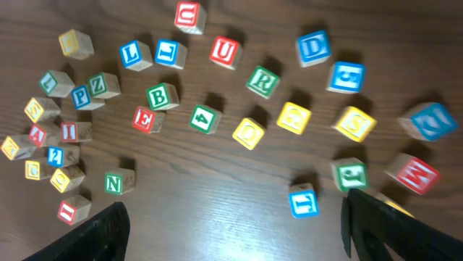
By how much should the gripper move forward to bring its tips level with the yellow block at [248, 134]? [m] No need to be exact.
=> 0.19 metres or so.
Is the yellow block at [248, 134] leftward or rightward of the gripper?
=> For the yellow block at [248, 134], it's right.
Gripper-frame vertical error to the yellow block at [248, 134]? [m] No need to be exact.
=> Move 0.05 metres down.
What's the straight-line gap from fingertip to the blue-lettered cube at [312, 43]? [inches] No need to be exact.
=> Around 9 inches, I'd say.
